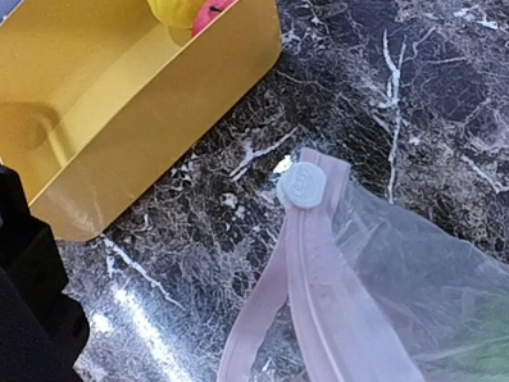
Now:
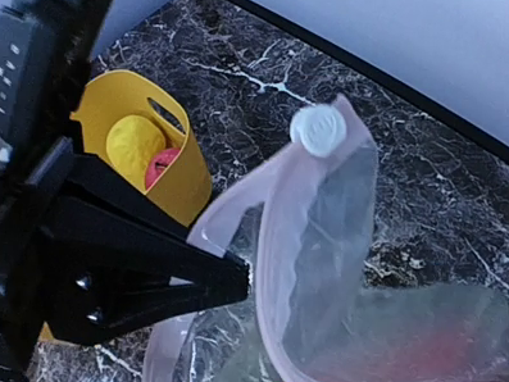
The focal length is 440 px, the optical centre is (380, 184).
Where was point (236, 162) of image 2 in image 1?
[315, 20]
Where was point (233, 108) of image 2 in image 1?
out of view
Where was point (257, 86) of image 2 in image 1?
out of view
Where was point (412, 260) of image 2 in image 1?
out of view
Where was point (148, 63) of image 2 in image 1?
out of view
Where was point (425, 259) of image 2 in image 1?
out of view
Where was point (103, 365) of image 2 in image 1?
[113, 269]
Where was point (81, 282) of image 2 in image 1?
moved
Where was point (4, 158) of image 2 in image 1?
moved
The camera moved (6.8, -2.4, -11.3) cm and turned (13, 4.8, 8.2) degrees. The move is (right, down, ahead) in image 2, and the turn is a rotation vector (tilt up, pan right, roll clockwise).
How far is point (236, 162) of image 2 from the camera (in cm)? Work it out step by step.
Same point in image 1: (315, 20)
Lens distortion: too large to triangulate
Depth: about 52.8 cm
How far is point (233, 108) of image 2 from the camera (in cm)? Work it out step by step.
Same point in image 1: out of view, so can't triangulate
Depth: about 57.1 cm
